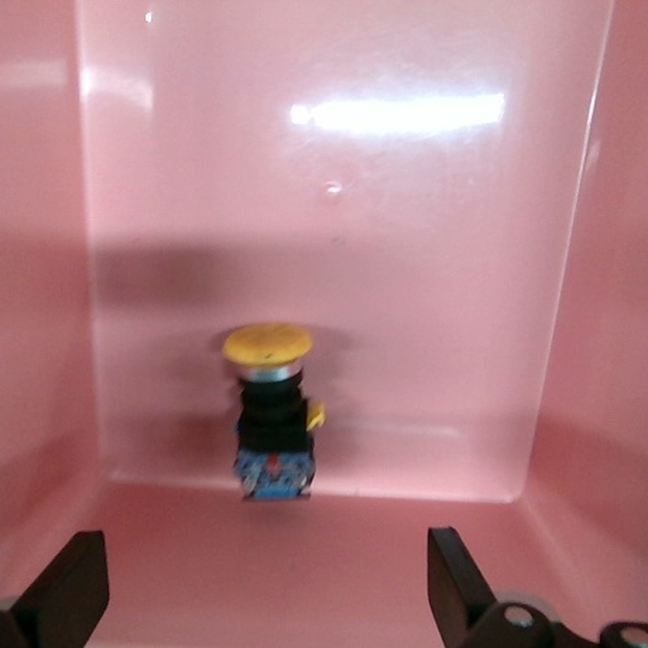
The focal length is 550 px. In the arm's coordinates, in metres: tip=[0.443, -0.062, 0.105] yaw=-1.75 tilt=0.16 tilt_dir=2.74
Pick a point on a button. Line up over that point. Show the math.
Button: pixel (270, 415)
Spot straight below the gripper: (284, 424)
Gap right in the image ≈ -0.007 m
Gap up in the image ≈ 0.004 m
Image right, in the arm's axes = (cos(yaw), sin(yaw)) = (cos(-1.75), sin(-1.75)) = (-0.178, -0.984)
Image up, in the arm's axes = (-sin(yaw), cos(yaw)) = (0.984, -0.178)
Move = gap right · image right + gap up · image up = -0.007 · (-0.178, -0.984) + 0.004 · (0.984, -0.178) = (0.005, 0.006) m
New position = tip + move = (0.443, -0.062) + (0.005, 0.006) = (0.448, -0.056) m
Distance to move = √(0.005² + 0.006²) = 0.008 m
Lined up already (within 0.02 m)? 0.008 < 0.02, so yes
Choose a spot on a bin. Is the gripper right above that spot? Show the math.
Bin: pixel (4, 281)
Spot straight below the gripper: (284, 424)
Gap right in the image ≈ -0.096 m
Gap up in the image ≈ 0.071 m
Image right, in the arm's axes = (cos(yaw), sin(yaw)) = (cos(-1.75), sin(-1.75)) = (-0.178, -0.984)
Image up, in the arm's axes = (-sin(yaw), cos(yaw)) = (0.984, -0.178)
Move = gap right · image right + gap up · image up = -0.096 · (-0.178, -0.984) + 0.071 · (0.984, -0.178) = (0.087, 0.082) m
New position = tip + move = (0.443, -0.062) + (0.087, 0.082) = (0.530, 0.020) m
Distance to move = √(0.087² + 0.082²) = 0.120 m
Lined up (within 0.02 m)? 0.120 ≥ 0.02, so no
